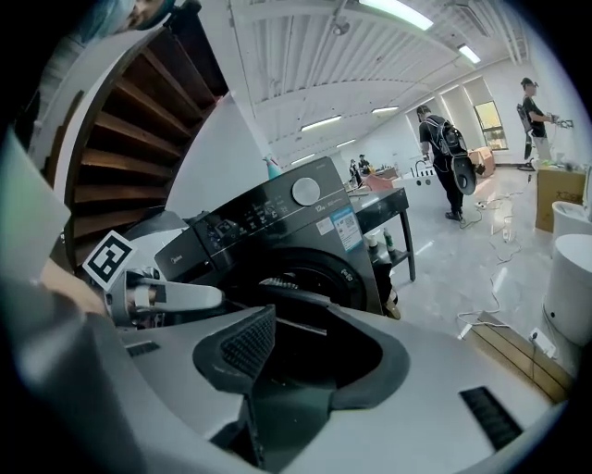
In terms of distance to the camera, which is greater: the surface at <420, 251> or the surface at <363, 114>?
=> the surface at <363, 114>
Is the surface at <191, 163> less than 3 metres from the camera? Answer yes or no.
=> yes
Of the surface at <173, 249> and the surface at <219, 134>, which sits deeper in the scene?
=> the surface at <219, 134>
